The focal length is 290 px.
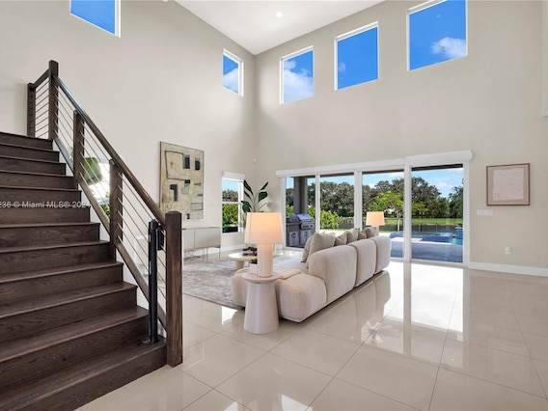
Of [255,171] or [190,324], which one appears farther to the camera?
[255,171]

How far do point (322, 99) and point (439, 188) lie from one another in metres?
3.62

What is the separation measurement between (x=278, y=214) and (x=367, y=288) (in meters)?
2.24

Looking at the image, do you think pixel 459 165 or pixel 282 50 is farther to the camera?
pixel 282 50

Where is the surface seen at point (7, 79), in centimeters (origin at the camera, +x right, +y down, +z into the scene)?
(-396, -187, 429)

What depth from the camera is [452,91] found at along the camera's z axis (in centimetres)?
581

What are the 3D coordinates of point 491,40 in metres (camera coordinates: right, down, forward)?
(4.15, -3.15, 5.44)

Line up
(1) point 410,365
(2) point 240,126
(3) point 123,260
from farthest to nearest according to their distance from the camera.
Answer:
(2) point 240,126, (3) point 123,260, (1) point 410,365

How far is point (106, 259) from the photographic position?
2.73m

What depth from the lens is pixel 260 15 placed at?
7.00 metres

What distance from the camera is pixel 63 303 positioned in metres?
2.08

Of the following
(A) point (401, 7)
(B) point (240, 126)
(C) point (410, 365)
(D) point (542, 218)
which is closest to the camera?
(C) point (410, 365)

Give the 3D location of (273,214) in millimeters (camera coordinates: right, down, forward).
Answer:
(-4, 91, 2805)

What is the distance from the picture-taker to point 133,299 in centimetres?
249

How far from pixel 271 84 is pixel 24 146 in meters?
6.50

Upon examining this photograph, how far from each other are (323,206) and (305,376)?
233 inches

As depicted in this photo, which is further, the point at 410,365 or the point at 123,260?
the point at 123,260

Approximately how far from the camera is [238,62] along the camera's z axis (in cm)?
849

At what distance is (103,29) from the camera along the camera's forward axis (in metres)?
5.42

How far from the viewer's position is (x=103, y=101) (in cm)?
534

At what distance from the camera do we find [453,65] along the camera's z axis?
579 cm

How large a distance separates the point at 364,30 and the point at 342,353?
743 centimetres

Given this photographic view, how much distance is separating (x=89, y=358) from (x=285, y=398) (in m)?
1.35
